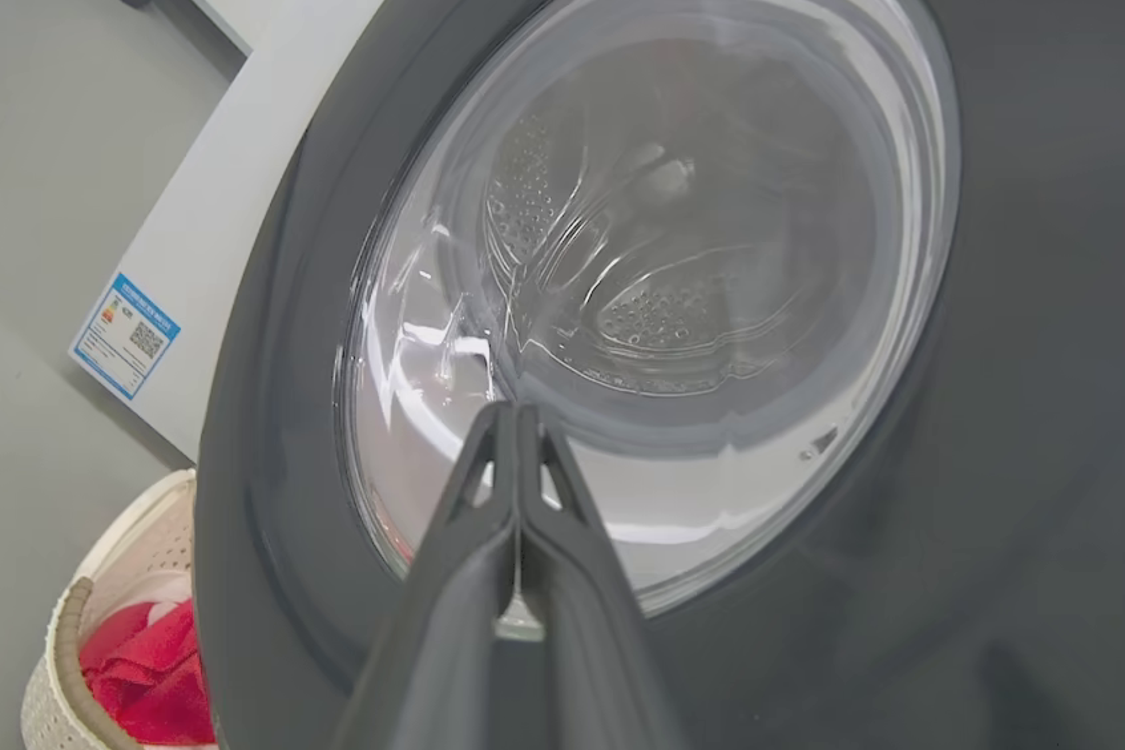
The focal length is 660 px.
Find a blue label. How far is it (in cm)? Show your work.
Pixel: (125, 335)
Edge pixels: (92, 314), (159, 361)
Apparent span = sqrt((159 - 92)**2 + (361 - 314)**2) = 82 px
True span ~ 6.5 cm
Depth = focal length * true span / apparent span = 660 * 6.5 / 82 = 52.3 cm
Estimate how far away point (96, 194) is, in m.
0.72
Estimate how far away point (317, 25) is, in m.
0.40
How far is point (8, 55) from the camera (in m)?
0.76
